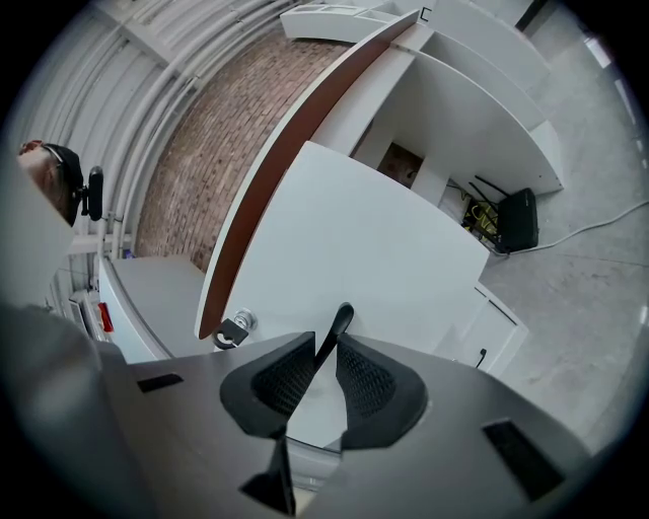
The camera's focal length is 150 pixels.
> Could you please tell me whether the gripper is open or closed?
The gripper's fingers are slightly apart, so it is partly open.
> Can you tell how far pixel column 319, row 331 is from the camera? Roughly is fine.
approximately 11 centimeters
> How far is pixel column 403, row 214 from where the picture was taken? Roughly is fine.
approximately 9 centimeters
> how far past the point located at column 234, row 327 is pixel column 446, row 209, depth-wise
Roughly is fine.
approximately 54 centimeters
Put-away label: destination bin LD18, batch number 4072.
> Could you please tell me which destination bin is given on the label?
The destination bin is LD18.
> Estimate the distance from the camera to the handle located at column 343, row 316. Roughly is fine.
approximately 10 centimeters
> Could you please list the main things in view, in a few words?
White cabinets, brick-patterned surface, black chair-like object, cable, person's head, gripper
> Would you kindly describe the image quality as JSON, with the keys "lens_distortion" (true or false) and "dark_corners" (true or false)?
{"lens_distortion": true, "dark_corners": true}
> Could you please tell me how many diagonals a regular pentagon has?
A regular pentagon has five diagonals.
